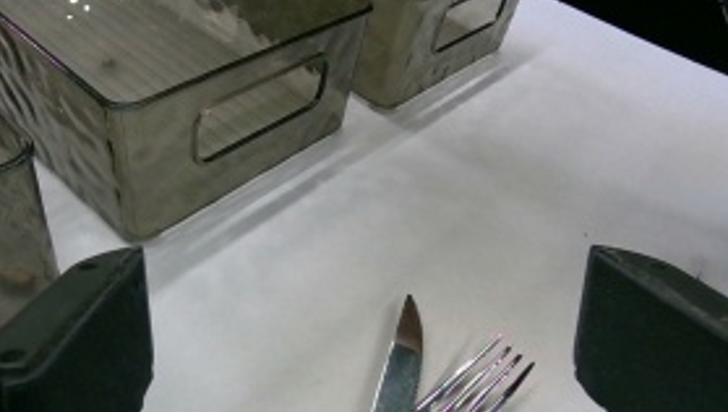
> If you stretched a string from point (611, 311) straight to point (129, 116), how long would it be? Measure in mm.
about 173 mm
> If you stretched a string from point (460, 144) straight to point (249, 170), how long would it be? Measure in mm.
about 139 mm
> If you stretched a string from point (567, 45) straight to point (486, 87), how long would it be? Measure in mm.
about 118 mm
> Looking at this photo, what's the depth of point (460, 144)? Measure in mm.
about 356 mm
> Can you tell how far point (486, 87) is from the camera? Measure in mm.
about 412 mm
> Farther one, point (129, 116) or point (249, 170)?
point (249, 170)
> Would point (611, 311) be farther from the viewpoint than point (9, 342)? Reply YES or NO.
YES
